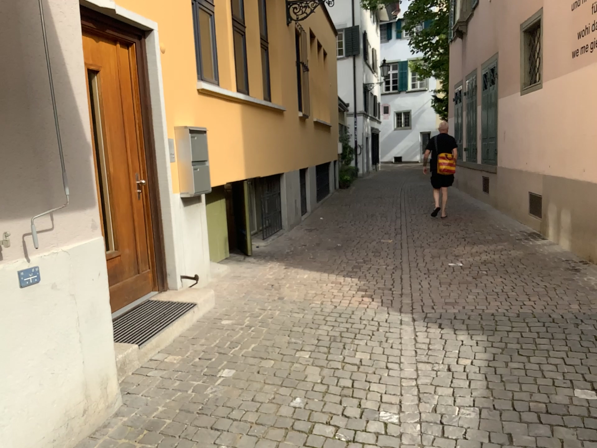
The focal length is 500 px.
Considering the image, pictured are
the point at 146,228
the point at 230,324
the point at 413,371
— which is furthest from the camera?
the point at 146,228

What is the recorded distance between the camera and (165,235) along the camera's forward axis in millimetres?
4582

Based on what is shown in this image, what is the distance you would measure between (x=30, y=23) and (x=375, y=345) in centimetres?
296

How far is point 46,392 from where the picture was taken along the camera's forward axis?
91.2 inches

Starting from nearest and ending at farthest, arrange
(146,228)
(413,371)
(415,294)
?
(413,371) < (146,228) < (415,294)

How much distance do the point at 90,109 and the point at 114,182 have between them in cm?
59

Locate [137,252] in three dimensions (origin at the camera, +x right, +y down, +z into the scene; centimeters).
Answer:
(-134, 24, 430)

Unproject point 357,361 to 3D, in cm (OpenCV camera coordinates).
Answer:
(44, 96, 347)

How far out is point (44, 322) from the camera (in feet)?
7.58

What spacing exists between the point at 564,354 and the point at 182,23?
436cm

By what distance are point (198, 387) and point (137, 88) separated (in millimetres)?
2603

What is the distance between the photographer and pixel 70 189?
8.15 feet

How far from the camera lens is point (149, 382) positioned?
3100 millimetres

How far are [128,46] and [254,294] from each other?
8.18ft

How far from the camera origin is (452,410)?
2.80 metres

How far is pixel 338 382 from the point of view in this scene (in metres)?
3.17

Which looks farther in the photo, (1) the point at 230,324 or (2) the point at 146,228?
(2) the point at 146,228

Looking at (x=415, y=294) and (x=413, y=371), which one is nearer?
(x=413, y=371)

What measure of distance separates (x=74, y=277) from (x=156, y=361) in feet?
3.73

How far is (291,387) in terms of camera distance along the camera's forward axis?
3104 millimetres

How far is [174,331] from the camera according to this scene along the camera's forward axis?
12.6 ft

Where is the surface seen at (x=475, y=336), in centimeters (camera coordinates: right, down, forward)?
(140, 86, 382)

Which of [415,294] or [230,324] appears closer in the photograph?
[230,324]
